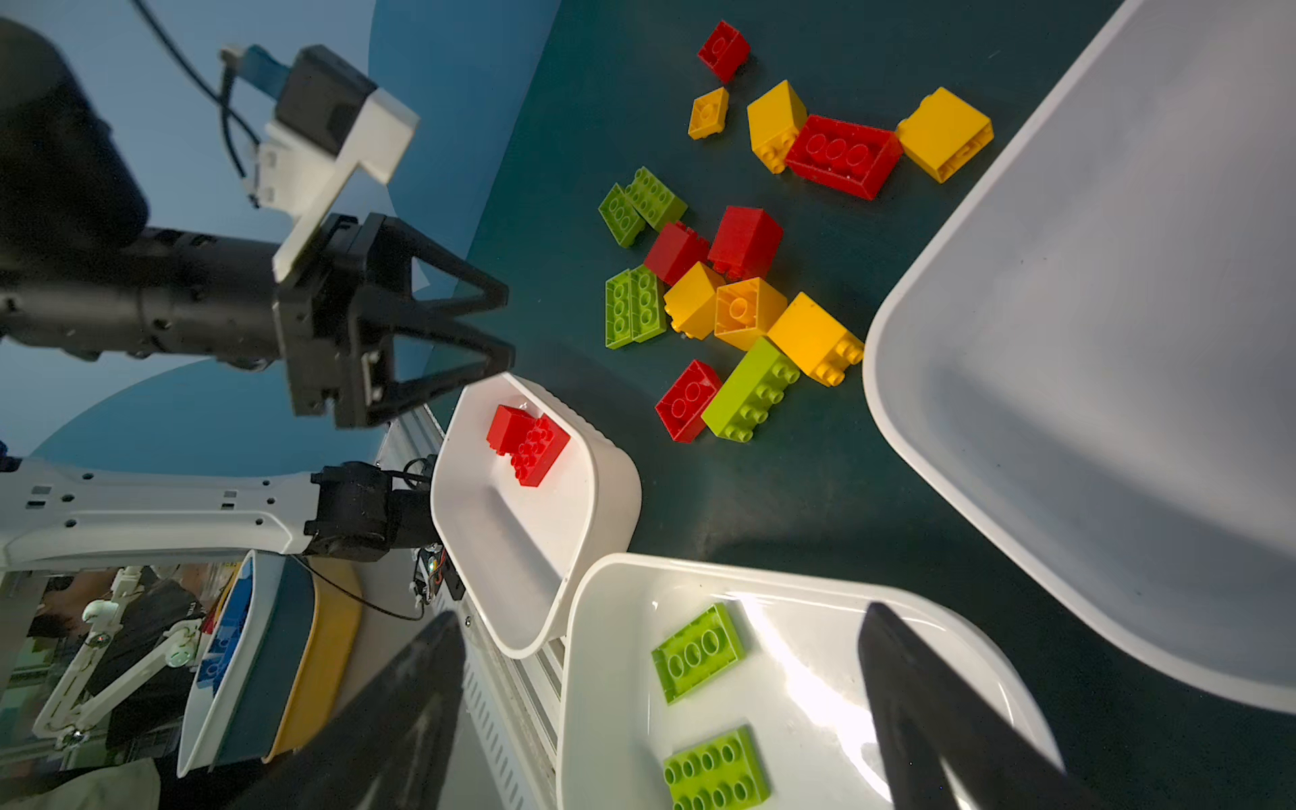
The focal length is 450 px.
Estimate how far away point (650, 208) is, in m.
0.401
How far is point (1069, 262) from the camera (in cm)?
21.2
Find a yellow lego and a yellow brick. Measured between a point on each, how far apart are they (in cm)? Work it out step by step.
Yellow lego: pixel (947, 130), depth ~ 24.9 cm
Yellow brick: pixel (776, 113), depth ~ 31.4 cm
Difference across the image ~ 8.7 cm
Depth difference = 31.4 - 24.9 = 6.5 cm
Straight-line distance = sqrt(difference across the image**2 + depth difference**2) = sqrt(8.7**2 + 6.5**2) = 10.9 cm
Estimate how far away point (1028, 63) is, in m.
0.242
